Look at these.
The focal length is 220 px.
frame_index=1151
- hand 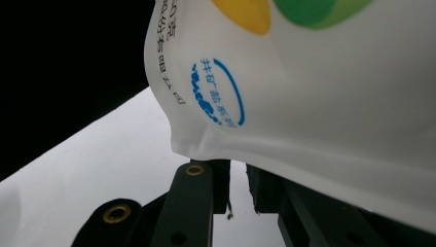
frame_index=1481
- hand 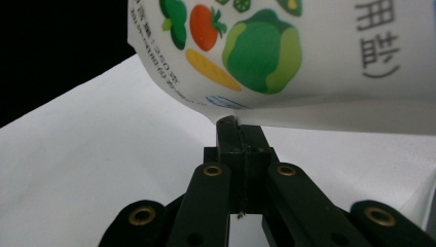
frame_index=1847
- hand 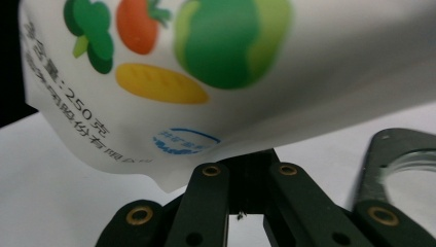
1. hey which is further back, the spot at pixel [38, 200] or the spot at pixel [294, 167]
The spot at pixel [38, 200].
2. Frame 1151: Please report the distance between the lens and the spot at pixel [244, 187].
173 millimeters.
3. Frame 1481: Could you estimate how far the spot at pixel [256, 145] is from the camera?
84 millimeters.
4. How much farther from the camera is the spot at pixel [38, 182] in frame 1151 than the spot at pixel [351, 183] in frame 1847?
91 millimeters.
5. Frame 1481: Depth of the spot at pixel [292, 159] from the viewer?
166 millimeters.
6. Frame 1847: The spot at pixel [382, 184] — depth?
87 millimeters.
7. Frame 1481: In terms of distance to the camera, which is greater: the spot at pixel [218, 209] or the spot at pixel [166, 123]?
The spot at pixel [166, 123].
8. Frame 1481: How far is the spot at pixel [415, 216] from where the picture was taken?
123 millimeters.
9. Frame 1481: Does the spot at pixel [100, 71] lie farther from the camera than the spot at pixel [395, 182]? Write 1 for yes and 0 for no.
1
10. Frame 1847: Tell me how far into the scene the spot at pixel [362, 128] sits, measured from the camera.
222 millimeters.
